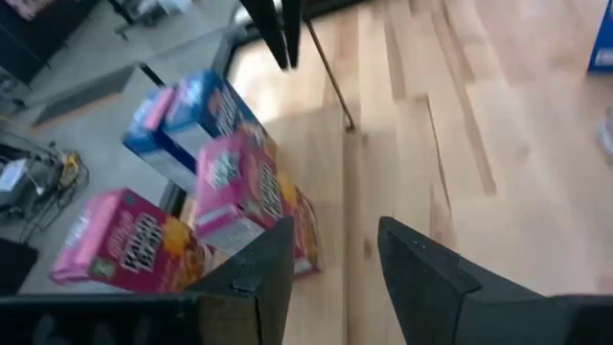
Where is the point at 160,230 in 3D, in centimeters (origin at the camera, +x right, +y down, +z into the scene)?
(-13.1, 4.8, 27.2)

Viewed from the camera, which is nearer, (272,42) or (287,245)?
(287,245)

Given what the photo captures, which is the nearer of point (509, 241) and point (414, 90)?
point (509, 241)

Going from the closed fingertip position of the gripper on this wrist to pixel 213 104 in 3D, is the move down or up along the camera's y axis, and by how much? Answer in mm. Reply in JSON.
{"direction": "up", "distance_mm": 84}

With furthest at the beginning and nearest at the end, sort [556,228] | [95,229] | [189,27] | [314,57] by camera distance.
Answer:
[189,27]
[314,57]
[556,228]
[95,229]

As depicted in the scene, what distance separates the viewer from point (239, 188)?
19.3 centimetres

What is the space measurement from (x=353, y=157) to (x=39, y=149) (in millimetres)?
3569

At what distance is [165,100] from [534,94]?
39.1cm

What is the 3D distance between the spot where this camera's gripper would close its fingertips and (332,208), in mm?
196

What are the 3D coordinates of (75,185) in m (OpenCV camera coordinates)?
(-1.880, 0.080, 2.466)

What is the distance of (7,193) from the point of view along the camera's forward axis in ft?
8.27

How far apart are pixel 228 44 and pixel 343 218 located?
1.768 feet

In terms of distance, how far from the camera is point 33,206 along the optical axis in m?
2.52

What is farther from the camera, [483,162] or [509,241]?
[483,162]

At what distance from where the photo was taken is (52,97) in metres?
3.88

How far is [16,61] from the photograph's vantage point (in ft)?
13.87

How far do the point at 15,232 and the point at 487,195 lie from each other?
10.736ft

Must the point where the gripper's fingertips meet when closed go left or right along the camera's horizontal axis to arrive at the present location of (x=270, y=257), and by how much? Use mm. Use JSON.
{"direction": "left", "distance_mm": 19}

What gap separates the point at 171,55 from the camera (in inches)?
124.78

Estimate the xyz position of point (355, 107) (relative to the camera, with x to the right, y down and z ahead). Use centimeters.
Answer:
(6.5, -9.5, 43.5)

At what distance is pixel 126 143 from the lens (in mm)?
292

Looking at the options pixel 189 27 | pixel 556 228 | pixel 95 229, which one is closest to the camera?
pixel 95 229

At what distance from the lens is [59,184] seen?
8.322 ft

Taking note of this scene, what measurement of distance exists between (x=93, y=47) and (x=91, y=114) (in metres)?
1.88

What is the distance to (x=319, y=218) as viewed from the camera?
305 mm

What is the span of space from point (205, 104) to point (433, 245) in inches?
9.63

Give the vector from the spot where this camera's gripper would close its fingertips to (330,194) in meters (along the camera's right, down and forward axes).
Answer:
(0.012, 0.000, 0.206)
